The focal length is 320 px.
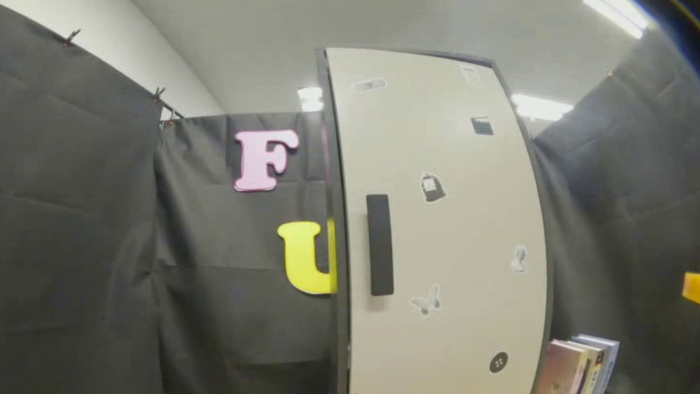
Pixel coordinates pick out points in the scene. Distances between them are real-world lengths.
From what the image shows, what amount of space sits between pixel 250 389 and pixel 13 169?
116.0cm

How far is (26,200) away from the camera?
507 mm

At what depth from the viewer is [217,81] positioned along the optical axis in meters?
2.76

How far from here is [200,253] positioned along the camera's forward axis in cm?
104.1

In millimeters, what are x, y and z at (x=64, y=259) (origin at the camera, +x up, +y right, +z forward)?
(-183, -816, 607)

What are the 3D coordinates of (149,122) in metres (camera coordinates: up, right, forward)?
(0.432, -0.896, 1.199)

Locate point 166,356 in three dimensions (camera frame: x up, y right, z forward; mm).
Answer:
(-662, -645, 851)

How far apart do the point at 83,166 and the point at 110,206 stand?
0.20 metres

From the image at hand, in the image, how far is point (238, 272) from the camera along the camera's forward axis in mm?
1039

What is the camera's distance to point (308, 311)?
1026 millimetres

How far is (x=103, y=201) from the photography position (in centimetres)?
83.0

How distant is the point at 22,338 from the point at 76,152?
70.2 centimetres

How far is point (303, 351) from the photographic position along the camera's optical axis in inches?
38.11

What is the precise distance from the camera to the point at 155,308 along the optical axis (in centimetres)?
91.4

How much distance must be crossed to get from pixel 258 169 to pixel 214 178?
19.3 centimetres

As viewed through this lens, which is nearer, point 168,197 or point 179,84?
point 168,197

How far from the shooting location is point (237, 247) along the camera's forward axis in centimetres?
108.0

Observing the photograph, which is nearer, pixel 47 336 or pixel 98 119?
pixel 47 336

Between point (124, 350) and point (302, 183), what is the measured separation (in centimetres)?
99.5

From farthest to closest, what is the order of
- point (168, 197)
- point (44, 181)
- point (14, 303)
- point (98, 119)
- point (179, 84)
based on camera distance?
point (179, 84) > point (168, 197) > point (98, 119) > point (44, 181) > point (14, 303)

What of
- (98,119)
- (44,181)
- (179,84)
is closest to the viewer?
(44,181)

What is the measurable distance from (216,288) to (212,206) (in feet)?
1.22

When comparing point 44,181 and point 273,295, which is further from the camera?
point 273,295
